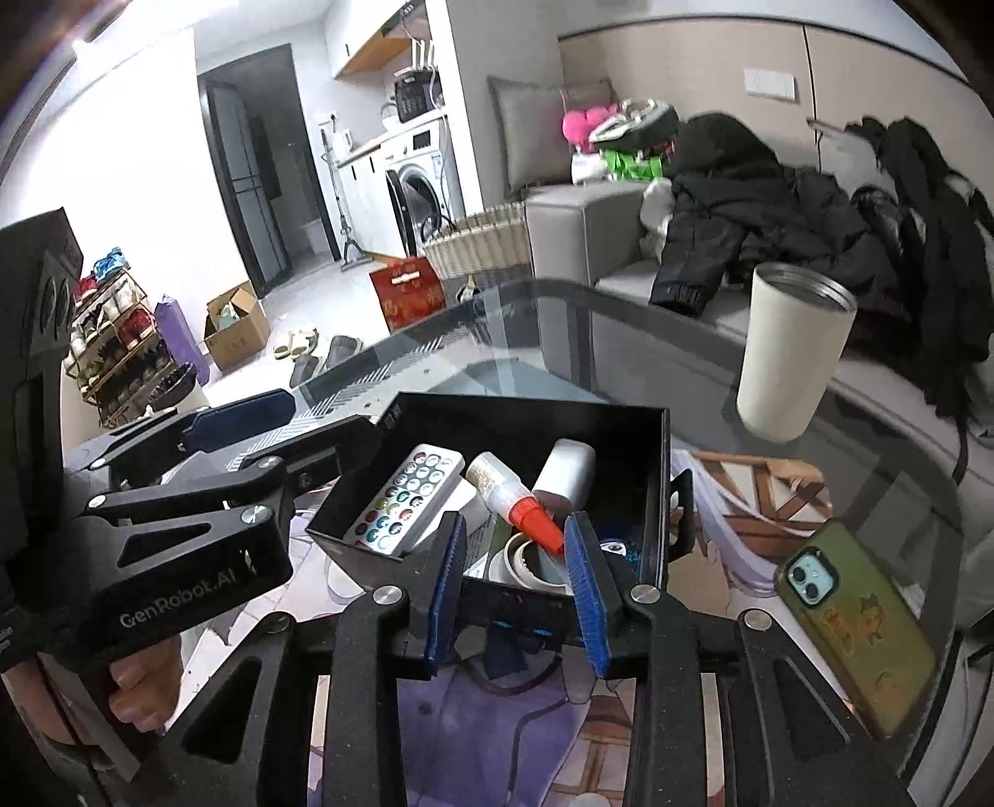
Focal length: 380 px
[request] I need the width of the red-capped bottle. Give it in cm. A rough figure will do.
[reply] Around 2 centimetres across.
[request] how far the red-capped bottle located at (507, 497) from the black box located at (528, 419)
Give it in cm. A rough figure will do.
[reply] It comes to 5 centimetres.
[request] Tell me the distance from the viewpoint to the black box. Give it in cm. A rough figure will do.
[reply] The depth is 24 centimetres.
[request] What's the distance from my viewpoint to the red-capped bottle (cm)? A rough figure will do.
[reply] Somewhere near 21 centimetres.
